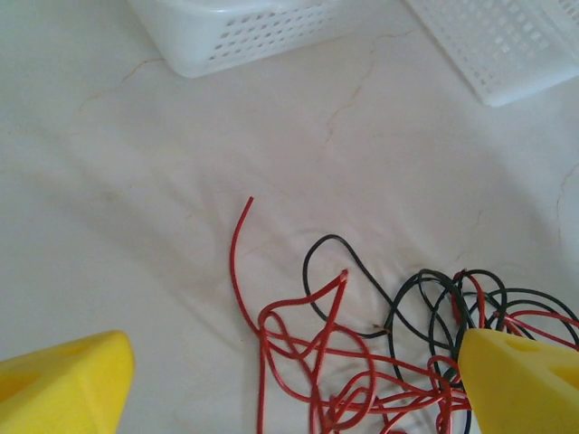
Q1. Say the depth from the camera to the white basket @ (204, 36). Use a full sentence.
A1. The camera sees the white basket @ (204, 36) at a depth of 21.1 cm.

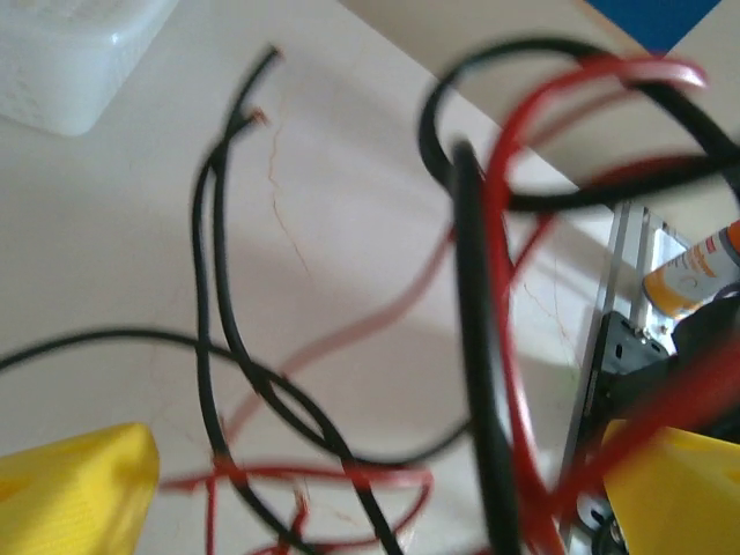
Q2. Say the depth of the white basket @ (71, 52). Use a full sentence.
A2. The camera sees the white basket @ (71, 52) at a depth of 20.1 cm.

